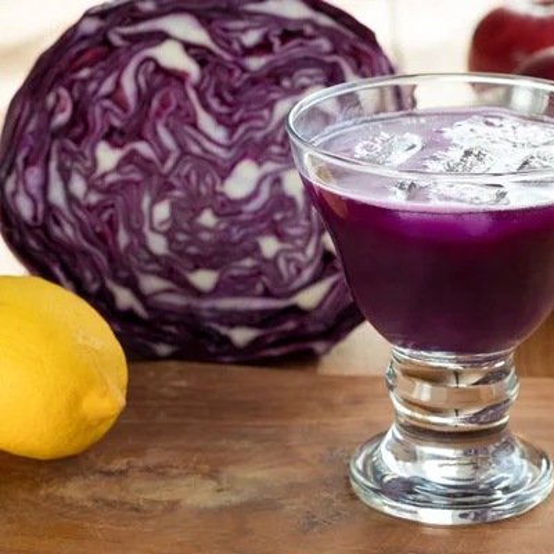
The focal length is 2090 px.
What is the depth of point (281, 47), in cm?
67.7
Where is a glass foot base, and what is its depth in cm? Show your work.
Pixel: (450, 477)
Opposite edges: (351, 475), (553, 479)
Apparent size = √((553 − 351)² + (479 − 475)²) = 202 px
Physical size ≈ 6.0 cm
Depth = focal length × physical size / apparent size = 2090 × 6.0 / 202 = 62.1 cm
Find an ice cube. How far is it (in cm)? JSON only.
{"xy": [503, 133], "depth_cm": 61.0}
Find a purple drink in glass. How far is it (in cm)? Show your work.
Pixel: (459, 262)
Opposite edges: (450, 524), (463, 75)
Apparent size = √((463 − 450)² + (524 − 75)²) = 449 px
Physical size ≈ 12.9 cm
Depth = focal length × physical size / apparent size = 2090 × 12.9 / 449 = 60.0 cm
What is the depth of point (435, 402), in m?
0.616
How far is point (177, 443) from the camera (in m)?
0.648
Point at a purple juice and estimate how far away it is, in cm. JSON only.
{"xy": [461, 225], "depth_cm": 56.6}
